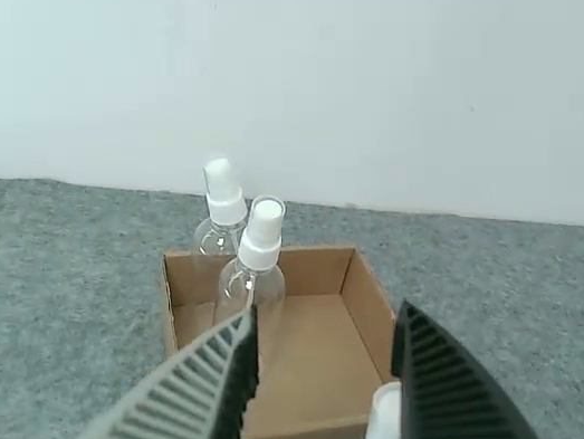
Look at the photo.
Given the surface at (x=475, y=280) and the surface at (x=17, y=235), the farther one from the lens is the surface at (x=475, y=280).
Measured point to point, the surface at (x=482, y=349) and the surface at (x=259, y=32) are 13.3 inches apart.
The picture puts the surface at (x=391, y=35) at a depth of 18.4 inches.
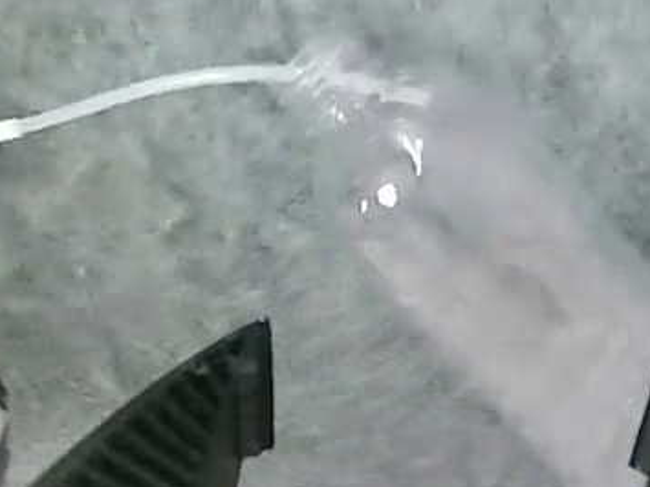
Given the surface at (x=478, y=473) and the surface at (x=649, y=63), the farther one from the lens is the surface at (x=478, y=473).
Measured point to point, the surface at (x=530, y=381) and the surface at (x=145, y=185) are 4.1 inches apart.
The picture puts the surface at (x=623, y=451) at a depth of 8.1 inches.
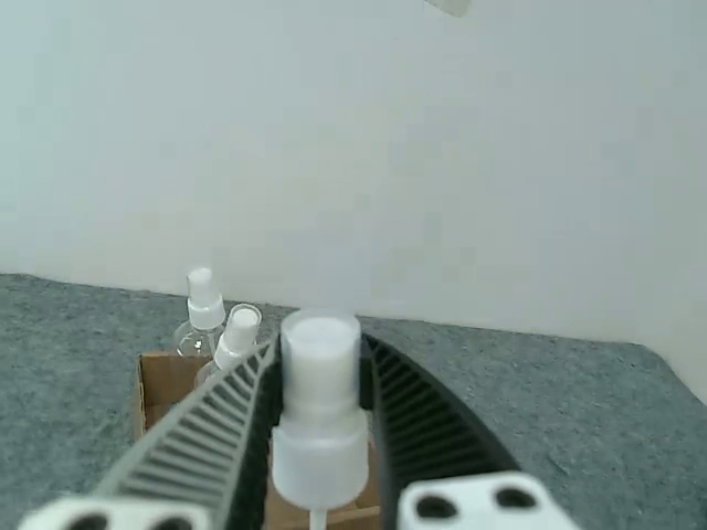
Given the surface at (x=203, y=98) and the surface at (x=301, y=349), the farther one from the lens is the surface at (x=203, y=98).
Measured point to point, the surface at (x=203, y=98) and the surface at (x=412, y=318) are 14.5 inches apart.
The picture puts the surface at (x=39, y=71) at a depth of 15.8 inches.
